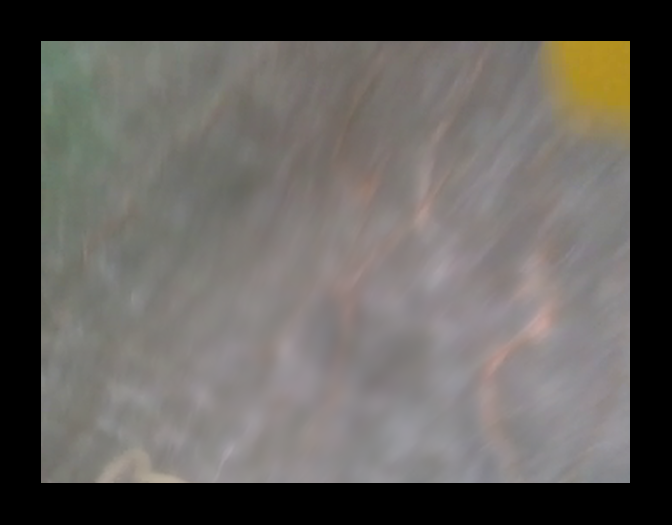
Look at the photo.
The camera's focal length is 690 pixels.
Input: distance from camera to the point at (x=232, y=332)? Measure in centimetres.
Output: around 25.4 centimeters
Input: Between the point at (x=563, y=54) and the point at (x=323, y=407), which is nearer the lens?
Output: the point at (x=563, y=54)
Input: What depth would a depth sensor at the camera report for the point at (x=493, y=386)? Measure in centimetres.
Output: around 26.7 centimeters
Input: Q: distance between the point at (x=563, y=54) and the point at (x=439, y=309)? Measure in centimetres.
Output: around 16.5 centimeters
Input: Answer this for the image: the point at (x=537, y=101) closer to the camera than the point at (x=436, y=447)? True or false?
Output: false
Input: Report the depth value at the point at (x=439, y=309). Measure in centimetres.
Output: around 27.5 centimeters
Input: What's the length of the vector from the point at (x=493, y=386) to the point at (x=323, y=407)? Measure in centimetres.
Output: around 6.8 centimeters
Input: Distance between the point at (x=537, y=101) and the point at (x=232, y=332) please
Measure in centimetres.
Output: around 18.0 centimeters
